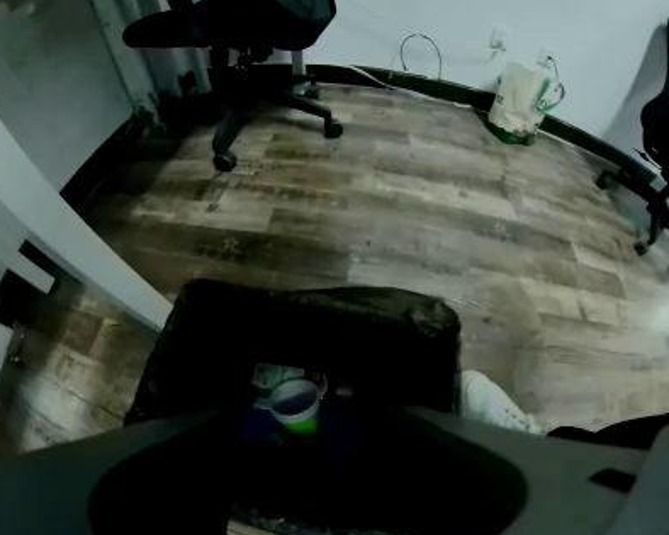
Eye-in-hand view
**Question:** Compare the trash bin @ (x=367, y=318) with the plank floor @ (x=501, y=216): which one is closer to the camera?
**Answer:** trash bin

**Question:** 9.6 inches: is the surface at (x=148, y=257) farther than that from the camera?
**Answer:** yes

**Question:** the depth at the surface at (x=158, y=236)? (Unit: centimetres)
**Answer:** 60.8

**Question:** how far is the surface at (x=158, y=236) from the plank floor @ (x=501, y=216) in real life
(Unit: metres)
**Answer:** 1.003

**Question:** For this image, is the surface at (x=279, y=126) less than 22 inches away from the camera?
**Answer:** no

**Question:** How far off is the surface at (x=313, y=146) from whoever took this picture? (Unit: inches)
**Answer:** 33.1

